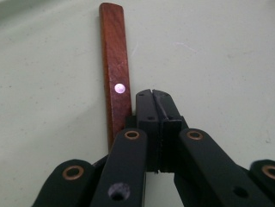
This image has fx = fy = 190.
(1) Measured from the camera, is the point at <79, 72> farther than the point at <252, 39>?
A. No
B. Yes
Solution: A.
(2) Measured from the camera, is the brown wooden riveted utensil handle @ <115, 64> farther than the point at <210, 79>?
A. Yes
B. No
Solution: B.
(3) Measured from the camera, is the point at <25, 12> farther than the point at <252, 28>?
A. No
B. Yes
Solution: A.
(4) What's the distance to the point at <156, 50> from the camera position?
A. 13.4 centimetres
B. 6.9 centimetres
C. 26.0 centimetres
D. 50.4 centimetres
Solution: A.
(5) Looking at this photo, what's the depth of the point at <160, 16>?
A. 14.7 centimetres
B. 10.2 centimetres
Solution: A.
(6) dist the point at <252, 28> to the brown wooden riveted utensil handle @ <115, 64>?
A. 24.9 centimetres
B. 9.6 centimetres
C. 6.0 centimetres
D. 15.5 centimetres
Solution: D.
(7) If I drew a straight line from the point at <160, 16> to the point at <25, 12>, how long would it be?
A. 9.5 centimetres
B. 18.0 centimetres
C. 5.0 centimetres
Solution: A.
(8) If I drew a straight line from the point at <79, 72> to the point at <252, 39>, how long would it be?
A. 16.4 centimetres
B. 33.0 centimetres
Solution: A.
